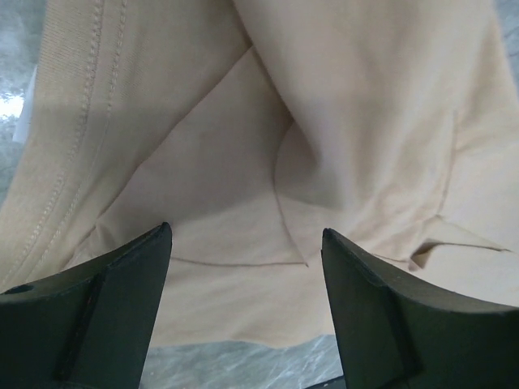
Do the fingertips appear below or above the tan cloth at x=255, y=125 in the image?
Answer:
Below
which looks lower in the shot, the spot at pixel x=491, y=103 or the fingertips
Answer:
The fingertips
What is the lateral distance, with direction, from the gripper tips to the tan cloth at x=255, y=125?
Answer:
Right 4 millimeters
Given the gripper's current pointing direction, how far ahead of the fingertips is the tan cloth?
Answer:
41 millimeters
